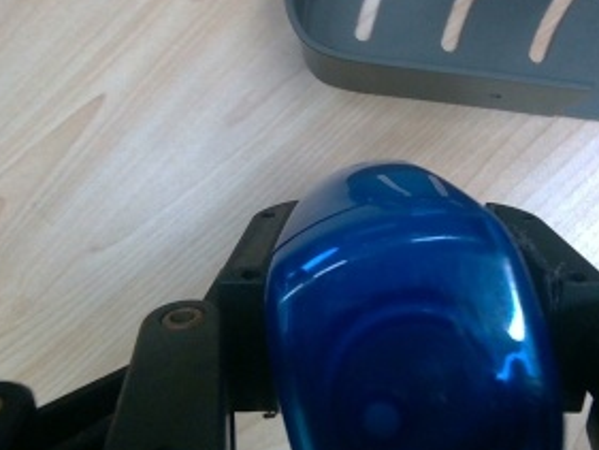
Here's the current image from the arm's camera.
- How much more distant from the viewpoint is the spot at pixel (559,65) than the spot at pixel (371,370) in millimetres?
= 132
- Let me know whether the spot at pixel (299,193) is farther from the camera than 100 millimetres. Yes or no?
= Yes.
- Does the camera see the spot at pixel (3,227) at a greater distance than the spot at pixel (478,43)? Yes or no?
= Yes.
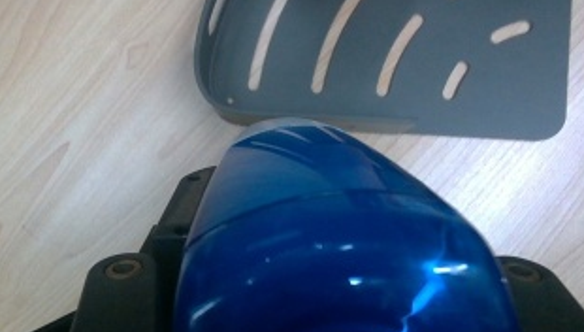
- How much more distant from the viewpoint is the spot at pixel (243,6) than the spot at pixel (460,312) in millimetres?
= 204
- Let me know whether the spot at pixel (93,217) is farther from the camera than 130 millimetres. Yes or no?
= Yes.
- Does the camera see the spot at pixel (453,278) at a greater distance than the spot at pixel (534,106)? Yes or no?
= No.
